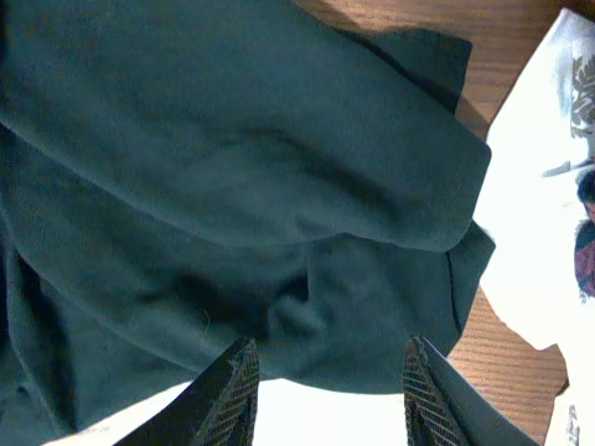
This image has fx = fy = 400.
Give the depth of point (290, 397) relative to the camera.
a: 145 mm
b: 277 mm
b
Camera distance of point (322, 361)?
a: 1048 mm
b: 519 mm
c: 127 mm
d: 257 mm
d
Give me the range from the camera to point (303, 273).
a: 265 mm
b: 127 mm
a
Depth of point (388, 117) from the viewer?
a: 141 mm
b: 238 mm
b
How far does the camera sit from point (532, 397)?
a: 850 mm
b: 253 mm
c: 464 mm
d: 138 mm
b
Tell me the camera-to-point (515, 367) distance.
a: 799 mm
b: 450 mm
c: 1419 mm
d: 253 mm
d
